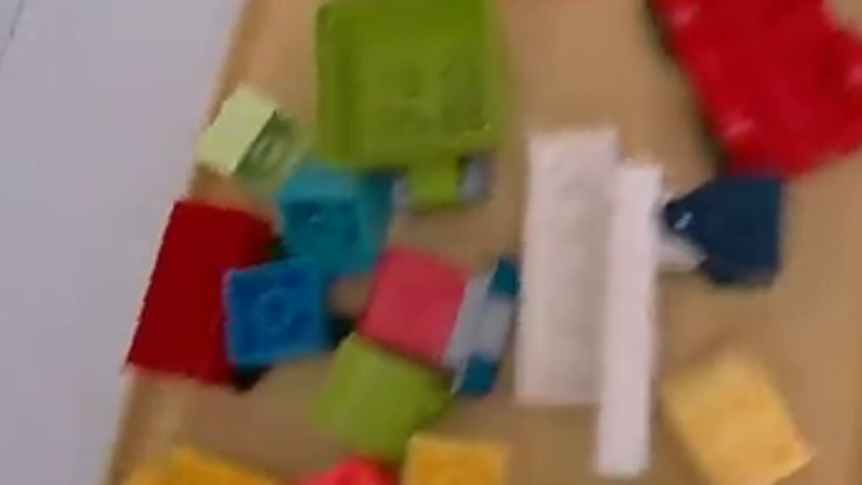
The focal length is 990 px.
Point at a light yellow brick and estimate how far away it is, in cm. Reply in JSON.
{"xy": [735, 430], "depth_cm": 31.1}
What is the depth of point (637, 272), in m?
0.311
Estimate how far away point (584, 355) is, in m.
0.335
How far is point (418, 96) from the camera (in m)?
0.360
